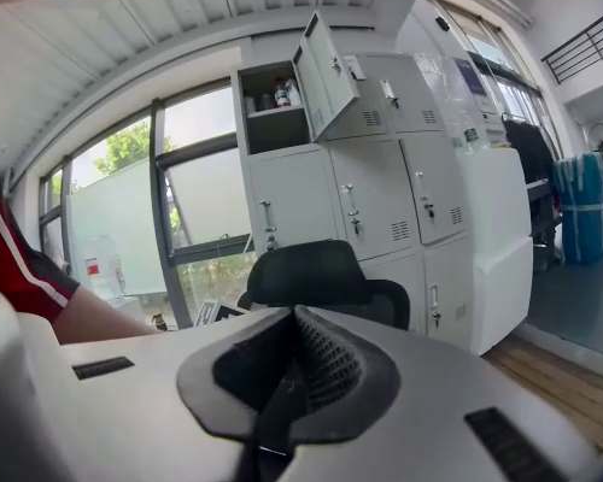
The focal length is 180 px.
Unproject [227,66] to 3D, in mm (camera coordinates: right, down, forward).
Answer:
(-645, -1520, 1113)

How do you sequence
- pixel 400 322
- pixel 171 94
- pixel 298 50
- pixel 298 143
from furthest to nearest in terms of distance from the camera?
pixel 171 94
pixel 298 143
pixel 298 50
pixel 400 322

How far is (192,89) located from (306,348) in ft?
7.035

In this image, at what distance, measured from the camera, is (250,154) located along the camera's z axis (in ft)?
2.036

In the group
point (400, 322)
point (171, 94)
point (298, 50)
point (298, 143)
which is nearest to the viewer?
point (400, 322)

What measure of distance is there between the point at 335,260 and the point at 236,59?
1806mm

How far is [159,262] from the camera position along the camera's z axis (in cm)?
134.5

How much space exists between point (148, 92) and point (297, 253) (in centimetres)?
205.6

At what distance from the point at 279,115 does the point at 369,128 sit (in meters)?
0.382

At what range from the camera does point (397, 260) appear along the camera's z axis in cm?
65.8

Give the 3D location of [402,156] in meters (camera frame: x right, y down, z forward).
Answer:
(0.402, -0.324, 0.626)

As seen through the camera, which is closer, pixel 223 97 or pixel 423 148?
pixel 423 148

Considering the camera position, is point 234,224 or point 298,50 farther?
point 234,224

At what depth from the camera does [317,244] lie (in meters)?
0.546

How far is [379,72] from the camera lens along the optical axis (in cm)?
59.2

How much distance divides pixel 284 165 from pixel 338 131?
24.7cm

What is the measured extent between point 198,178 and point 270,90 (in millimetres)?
993

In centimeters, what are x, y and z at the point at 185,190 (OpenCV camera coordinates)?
(-99.9, -41.1, 135.9)

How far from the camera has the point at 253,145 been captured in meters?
0.777

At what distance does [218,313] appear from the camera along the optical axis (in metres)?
0.287

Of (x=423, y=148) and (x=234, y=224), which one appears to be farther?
(x=234, y=224)

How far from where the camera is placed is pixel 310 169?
2.018 feet

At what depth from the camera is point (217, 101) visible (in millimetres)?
1297
